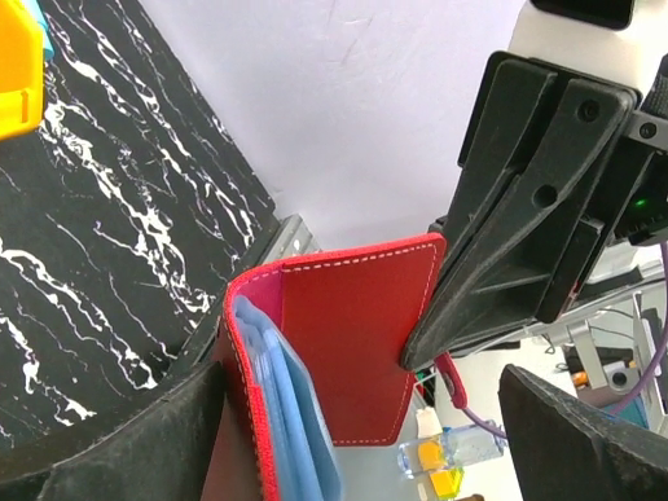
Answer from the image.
Robot, is the yellow bin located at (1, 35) under 70 cm from your finger tips? Return a boolean.
Answer: true
Work out how far the gripper fingertips are from the card holder located at (346, 307). [cm] Leave out the unit.
Answer: 2.7
